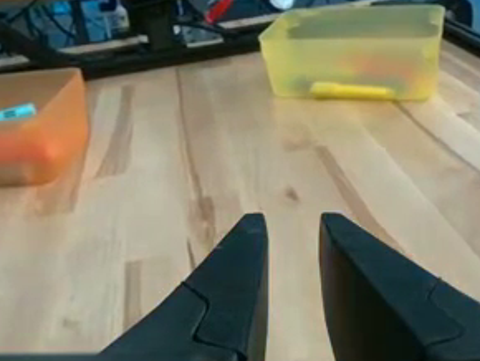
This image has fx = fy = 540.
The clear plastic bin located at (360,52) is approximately 176 millimetres in width.
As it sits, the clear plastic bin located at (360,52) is 67 millimetres tall.
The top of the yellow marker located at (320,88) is 16 millimetres above the table.
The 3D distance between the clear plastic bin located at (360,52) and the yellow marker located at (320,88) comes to 57 millimetres.
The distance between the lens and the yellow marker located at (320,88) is 568 millimetres.
